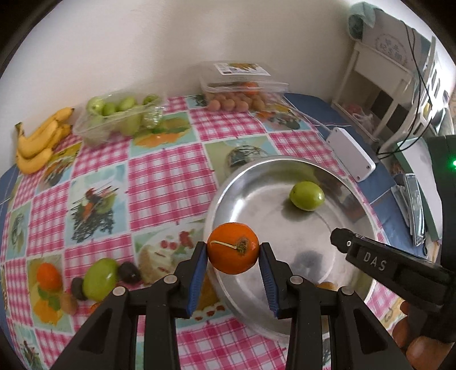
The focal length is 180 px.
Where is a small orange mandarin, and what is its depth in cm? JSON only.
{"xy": [233, 246], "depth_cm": 10.7}
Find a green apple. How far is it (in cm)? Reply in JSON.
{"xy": [95, 104], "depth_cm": 23.6}
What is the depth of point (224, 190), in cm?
19.5
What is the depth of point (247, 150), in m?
0.278
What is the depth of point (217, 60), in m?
0.320
